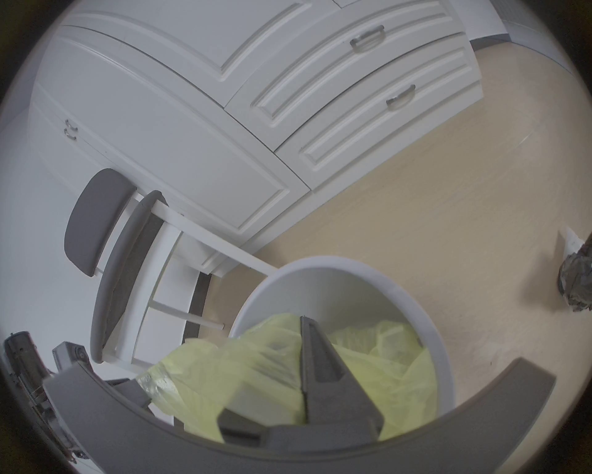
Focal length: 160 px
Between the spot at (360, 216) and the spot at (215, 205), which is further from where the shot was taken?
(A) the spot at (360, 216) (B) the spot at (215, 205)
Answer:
B
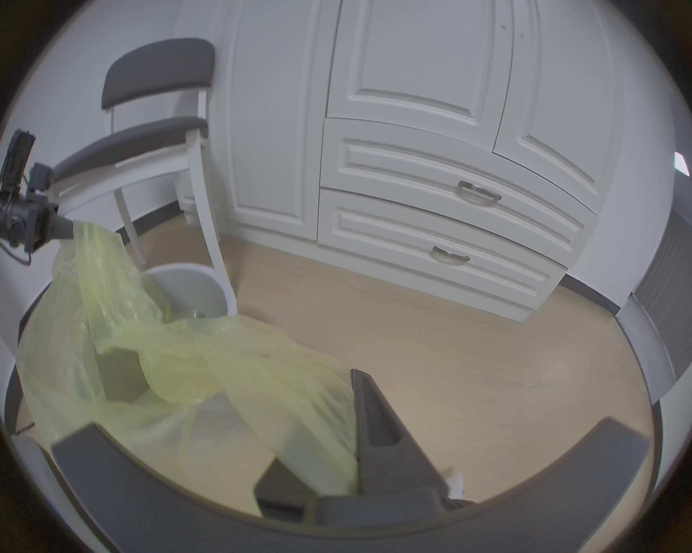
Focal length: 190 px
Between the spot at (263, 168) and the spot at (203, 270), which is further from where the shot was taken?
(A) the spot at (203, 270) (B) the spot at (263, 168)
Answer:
B
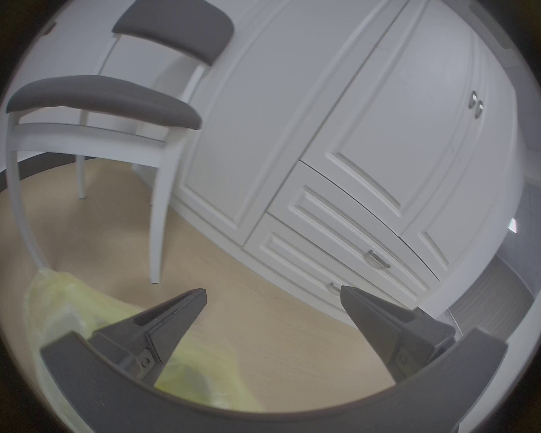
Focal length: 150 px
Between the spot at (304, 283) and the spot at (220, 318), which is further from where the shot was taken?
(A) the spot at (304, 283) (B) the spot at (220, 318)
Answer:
A
